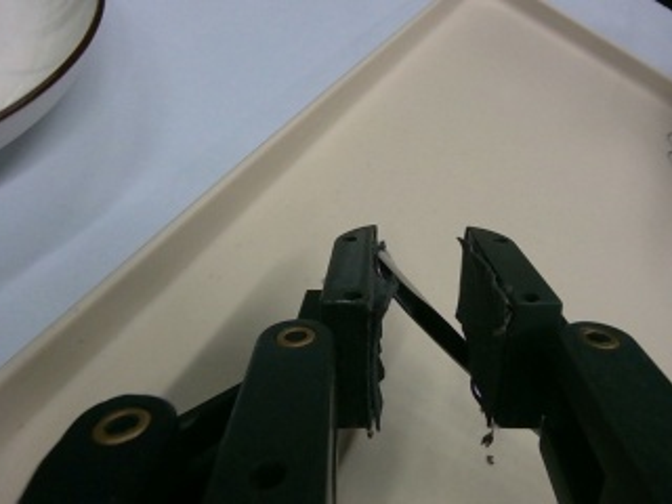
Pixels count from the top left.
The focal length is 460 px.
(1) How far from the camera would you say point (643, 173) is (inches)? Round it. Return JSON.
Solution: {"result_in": 9}
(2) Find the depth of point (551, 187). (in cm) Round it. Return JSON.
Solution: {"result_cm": 20}
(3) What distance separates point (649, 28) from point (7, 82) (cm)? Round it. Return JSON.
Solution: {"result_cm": 46}
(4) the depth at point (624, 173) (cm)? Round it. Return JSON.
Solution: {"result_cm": 22}
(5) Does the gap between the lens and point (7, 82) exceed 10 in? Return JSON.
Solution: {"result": false}
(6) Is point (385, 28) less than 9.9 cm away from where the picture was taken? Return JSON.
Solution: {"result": false}
